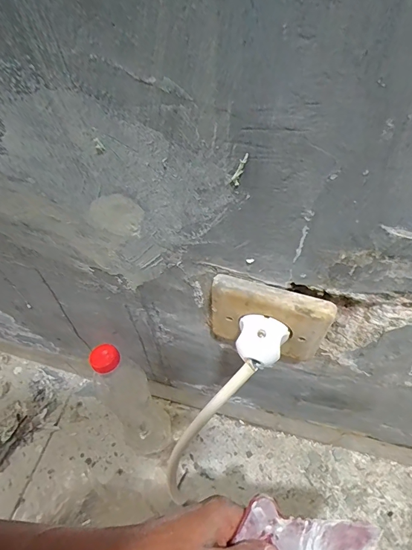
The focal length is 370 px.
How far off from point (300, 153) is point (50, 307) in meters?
0.320

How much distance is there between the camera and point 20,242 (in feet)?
0.945

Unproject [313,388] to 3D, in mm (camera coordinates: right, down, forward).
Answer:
(103, 108, 355)

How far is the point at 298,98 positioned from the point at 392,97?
0.102ft

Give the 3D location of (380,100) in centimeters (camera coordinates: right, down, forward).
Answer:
(5.9, -6.0, 12.6)

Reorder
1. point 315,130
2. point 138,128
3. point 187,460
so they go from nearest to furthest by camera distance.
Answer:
point 315,130, point 138,128, point 187,460

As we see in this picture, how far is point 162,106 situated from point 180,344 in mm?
249

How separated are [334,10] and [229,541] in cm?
37.9

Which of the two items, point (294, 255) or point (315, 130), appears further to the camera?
point (294, 255)

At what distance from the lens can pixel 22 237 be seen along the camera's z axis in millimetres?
283

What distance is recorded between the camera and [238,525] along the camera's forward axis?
1.083 ft

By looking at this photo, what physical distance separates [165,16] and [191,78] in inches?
0.83

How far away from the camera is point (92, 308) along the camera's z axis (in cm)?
35.7

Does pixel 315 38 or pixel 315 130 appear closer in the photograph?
pixel 315 38

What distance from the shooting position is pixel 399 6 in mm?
104

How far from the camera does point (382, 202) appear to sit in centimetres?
16.1

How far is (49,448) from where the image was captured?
1.798 feet

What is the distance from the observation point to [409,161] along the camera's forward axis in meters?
0.142

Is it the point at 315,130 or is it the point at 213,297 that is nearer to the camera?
the point at 315,130

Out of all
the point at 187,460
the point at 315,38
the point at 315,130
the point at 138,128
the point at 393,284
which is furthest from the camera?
the point at 187,460

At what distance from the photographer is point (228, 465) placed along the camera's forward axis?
53.5cm

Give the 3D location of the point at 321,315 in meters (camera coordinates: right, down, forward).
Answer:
(0.071, 0.025, 0.228)

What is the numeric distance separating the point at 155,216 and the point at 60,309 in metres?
0.218
